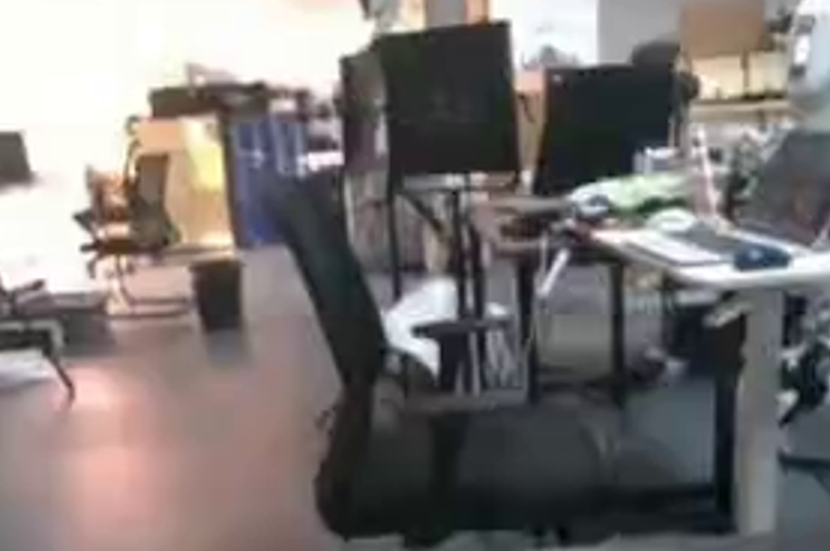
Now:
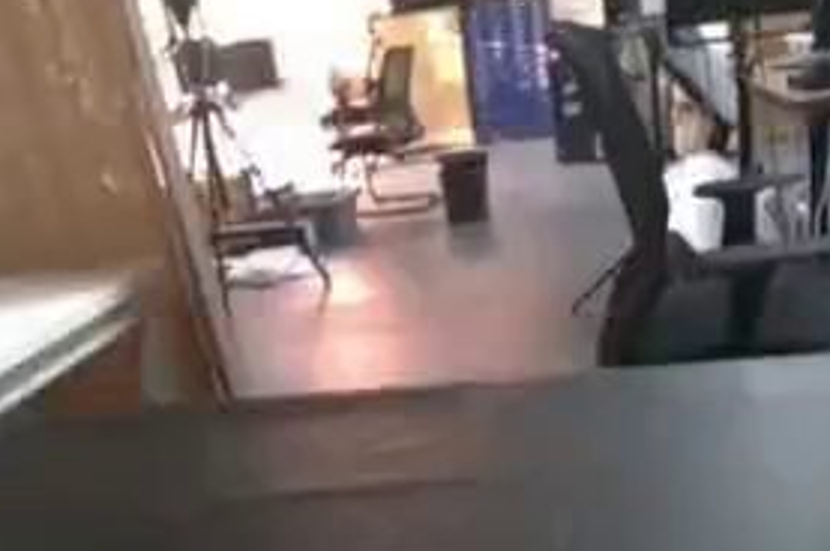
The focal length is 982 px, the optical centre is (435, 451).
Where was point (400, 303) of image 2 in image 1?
[148, 413]
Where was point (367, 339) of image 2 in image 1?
[111, 453]
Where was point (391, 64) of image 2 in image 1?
[144, 171]
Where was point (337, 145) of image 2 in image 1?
[89, 245]
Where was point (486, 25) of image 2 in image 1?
[247, 135]
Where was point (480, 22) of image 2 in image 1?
[241, 131]
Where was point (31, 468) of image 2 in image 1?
out of view
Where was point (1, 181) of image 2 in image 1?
out of view
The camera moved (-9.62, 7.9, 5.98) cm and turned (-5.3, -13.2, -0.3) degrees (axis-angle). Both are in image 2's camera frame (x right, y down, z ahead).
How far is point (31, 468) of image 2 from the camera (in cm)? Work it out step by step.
In image 1: out of view, so can't triangulate
Depth by eye ≈ 67.5 cm
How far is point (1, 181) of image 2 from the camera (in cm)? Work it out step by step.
In image 1: out of view, so can't triangulate
Depth by eye ≈ 148.8 cm
